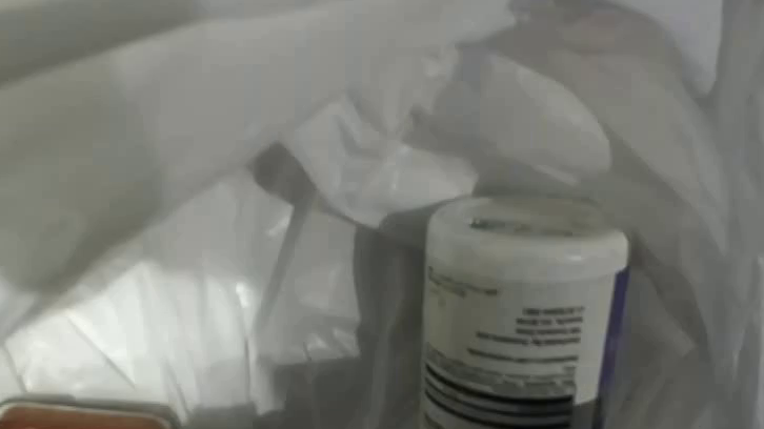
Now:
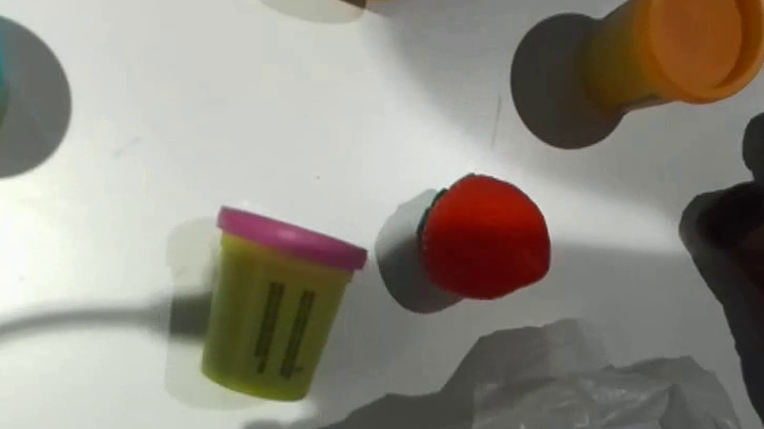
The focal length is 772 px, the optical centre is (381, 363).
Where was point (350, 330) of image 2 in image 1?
out of view
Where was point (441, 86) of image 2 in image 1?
out of view
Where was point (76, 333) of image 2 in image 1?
out of view
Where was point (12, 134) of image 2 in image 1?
out of view
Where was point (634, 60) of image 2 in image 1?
out of view
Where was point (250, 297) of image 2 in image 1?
out of view
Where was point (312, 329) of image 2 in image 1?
out of view
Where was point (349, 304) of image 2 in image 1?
out of view
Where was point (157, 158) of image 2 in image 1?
out of view
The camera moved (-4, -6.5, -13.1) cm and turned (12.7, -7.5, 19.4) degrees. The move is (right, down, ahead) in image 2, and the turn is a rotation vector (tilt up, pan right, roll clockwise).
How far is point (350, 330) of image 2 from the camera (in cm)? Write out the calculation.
Match in image 1: out of view, so can't triangulate
Depth ≈ 29.6 cm
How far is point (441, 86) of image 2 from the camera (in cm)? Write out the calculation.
Match in image 1: out of view, so can't triangulate
Depth ≈ 29.5 cm
